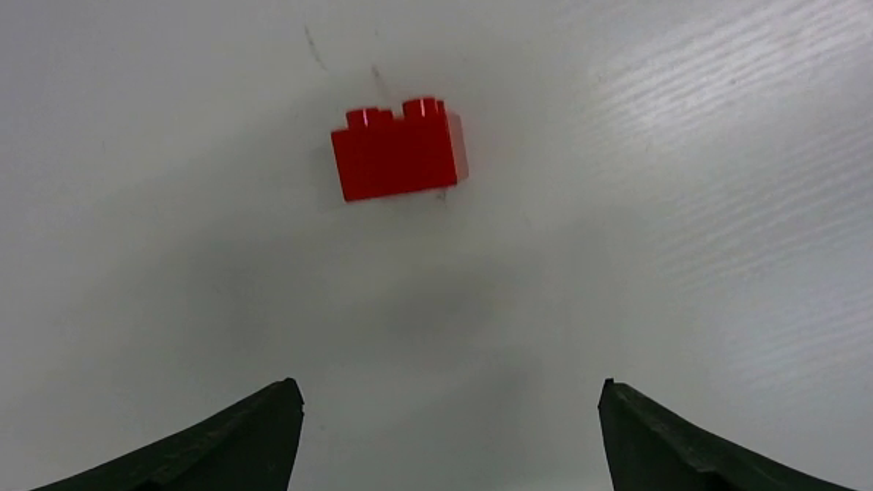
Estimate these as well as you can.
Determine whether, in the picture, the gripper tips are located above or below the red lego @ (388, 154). In the picture, the gripper tips are below the red lego @ (388, 154).
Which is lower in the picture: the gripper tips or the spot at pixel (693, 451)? The spot at pixel (693, 451) is lower in the picture.
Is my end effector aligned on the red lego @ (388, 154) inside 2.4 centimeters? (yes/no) no
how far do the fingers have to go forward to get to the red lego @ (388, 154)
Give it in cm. The red lego @ (388, 154) is 4.8 centimeters ahead.
